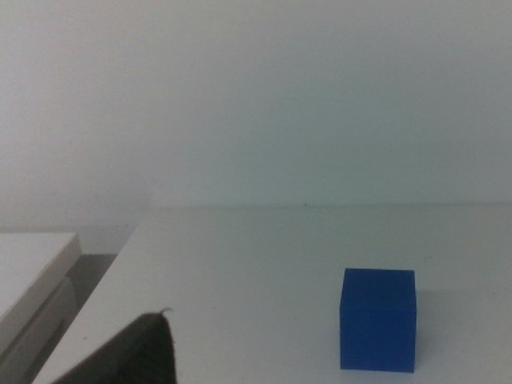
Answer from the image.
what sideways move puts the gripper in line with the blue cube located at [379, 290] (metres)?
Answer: right: 0.027 metres
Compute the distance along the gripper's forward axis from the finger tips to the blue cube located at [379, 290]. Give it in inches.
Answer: roughly 9.9 inches
